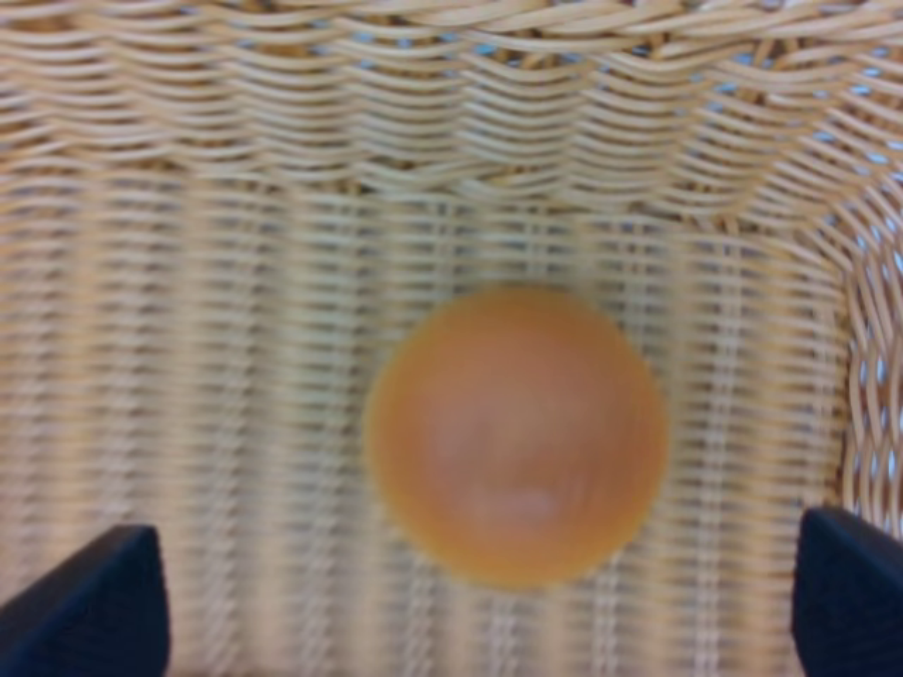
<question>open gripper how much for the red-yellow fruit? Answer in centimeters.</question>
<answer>~6.7 centimeters</answer>
